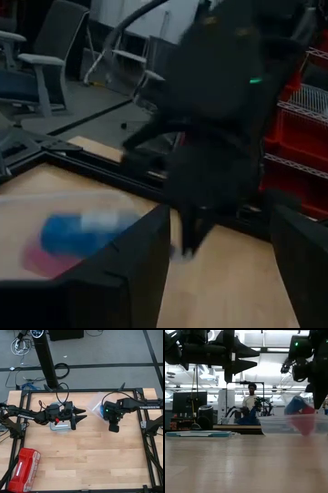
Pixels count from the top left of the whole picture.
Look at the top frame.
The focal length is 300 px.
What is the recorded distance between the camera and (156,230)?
8.3cm

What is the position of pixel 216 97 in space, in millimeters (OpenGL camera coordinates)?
(36, 46, -201)

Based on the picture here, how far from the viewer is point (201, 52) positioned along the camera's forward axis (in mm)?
206

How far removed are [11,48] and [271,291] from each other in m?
2.22

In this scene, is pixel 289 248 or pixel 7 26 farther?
pixel 7 26

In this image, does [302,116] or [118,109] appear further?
[118,109]

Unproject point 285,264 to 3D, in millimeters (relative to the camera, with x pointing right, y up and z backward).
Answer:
(37, -31, -87)

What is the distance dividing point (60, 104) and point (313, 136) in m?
1.68

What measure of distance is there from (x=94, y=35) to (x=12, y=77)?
2605 mm

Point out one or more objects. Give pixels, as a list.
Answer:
- bandage [79,231]

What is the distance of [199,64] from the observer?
20.6 cm

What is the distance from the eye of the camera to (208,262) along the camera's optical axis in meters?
0.45

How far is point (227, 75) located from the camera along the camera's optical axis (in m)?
0.20

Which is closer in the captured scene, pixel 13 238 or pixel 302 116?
pixel 13 238

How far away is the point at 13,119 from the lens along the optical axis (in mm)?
1883

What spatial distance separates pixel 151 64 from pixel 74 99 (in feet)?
3.75

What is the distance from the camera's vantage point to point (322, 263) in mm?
67

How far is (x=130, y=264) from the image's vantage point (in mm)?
64
